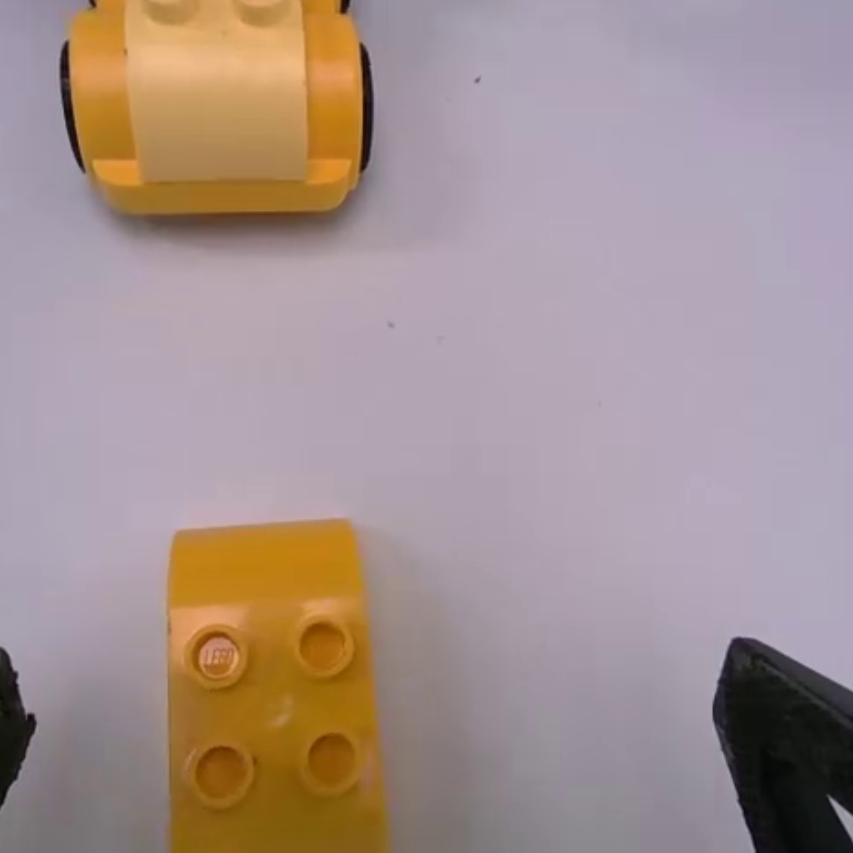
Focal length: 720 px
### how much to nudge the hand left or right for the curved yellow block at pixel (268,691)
1.5 cm to the left

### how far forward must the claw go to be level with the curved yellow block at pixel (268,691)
0.7 cm

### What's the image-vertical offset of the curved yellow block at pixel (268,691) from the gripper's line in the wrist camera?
0.8 cm down

